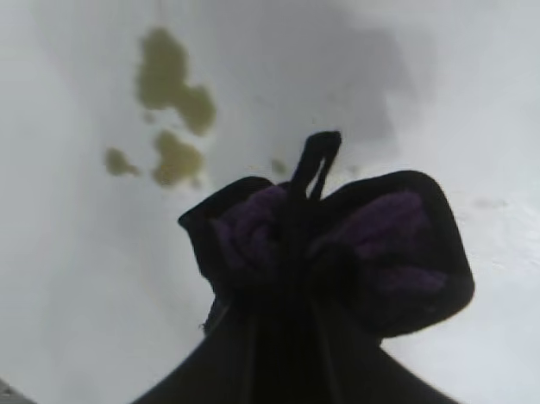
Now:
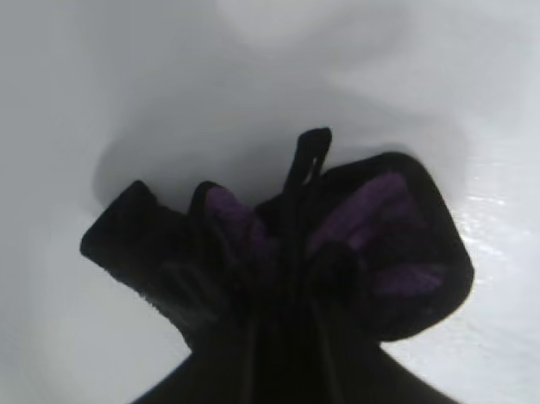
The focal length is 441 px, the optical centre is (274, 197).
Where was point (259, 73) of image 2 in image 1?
[292, 22]
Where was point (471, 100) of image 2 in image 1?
[443, 37]
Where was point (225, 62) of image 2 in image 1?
[269, 15]
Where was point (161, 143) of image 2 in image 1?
[226, 75]
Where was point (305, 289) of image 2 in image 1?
on the gripper
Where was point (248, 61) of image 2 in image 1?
[285, 14]
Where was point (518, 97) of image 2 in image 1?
[479, 34]
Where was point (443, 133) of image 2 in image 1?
[424, 63]
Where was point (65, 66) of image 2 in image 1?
[165, 22]
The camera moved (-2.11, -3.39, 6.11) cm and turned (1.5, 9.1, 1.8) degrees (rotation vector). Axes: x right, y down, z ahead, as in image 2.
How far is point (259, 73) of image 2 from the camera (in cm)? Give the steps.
Match in image 1: (292, 22)
Lens distortion: small
With the camera's turn undone = (292, 22) rotated by (-1.5, -9.1, -1.8) degrees = (217, 35)
Shift in x = 217 - 259 = -42 px
Pixels from centre = 217 - 274 = -57 px
Depth = (focal length * move right - pixels from centre * move ahead) / shift = (441 * (-2.11) - (-57) * 6.11) / (-42) = (-930.51 - (-348.27)) / (-42) = -582.24 / (-42) = 13.9 cm
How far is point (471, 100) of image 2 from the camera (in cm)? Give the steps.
Match in image 1: (443, 37)
Lens distortion: small
With the camera's turn undone = (443, 37) rotated by (-1.5, -9.1, -1.8) degrees = (361, 53)
Shift in x = 361 - 471 = -110 px
Pixels from centre = 361 - 274 = 87 px
Depth = (focal length * move right - pixels from centre * move ahead) / shift = (441 * (-2.11) - 87 * 6.11) / (-110) = (-930.51 - 531.57) / (-110) = -1462.08 / (-110) = 13.3 cm
